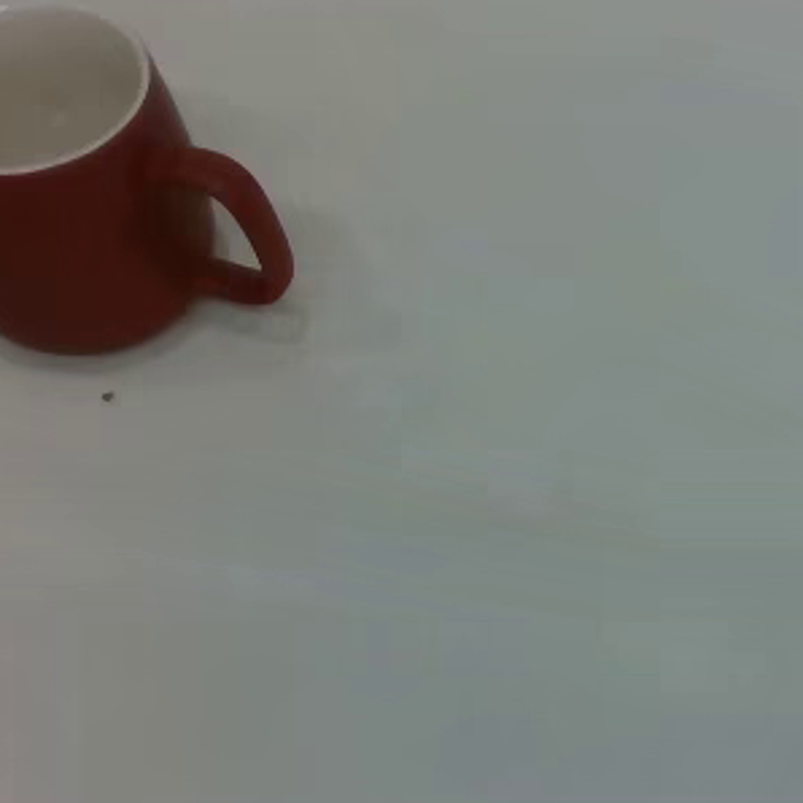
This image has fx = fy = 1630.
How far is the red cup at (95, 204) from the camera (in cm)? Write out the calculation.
True size ≈ 11.2 cm
Endpoints: (34, 10), (139, 344)
Size in pixels = √((139 − 34)² + (344 − 10)²) = 350 px
Depth = focal length × true size / size in pixels = 1630 × 11.2 / 350 = 52.2 cm
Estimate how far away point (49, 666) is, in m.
0.52
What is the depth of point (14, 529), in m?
0.55
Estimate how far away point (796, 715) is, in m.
0.52
